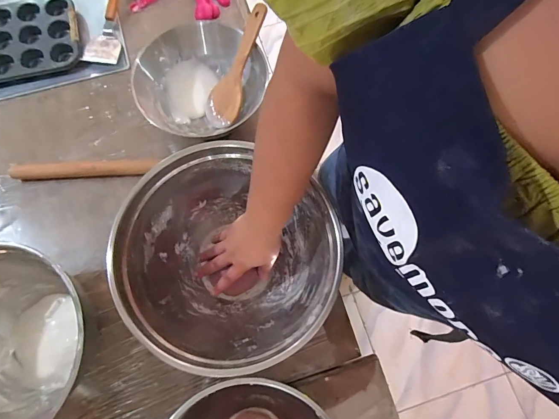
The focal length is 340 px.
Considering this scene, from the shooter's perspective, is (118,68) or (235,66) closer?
(235,66)

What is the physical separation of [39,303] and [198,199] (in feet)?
1.064

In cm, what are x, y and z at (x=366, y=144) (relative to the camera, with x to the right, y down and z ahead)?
(5.5, -4.1, 21.5)

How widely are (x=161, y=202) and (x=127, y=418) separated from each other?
0.352 metres

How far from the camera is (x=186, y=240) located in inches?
23.70

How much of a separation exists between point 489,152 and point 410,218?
0.205ft

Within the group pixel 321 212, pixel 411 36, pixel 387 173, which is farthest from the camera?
pixel 321 212

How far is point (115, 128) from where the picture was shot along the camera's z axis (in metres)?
0.671

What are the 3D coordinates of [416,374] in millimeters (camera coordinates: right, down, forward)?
(453, 547, 1130)

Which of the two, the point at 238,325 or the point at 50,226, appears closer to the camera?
the point at 238,325

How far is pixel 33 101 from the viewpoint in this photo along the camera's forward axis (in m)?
0.670

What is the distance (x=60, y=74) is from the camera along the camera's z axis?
68.8 centimetres

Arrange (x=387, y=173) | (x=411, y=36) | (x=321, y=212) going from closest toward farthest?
(x=411, y=36), (x=387, y=173), (x=321, y=212)

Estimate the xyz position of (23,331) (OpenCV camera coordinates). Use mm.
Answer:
(-435, 207, 565)

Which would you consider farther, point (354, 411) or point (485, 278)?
point (354, 411)

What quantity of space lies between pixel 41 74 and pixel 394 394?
1301 mm

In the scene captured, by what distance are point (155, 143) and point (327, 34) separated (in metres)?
0.538

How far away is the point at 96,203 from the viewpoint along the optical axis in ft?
2.095

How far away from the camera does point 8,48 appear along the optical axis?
0.688 metres

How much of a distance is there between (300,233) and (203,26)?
425 mm

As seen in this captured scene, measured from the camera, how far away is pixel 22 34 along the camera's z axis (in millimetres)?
695

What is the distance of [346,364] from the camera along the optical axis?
1.890 ft

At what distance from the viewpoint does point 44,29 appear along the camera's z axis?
0.713m
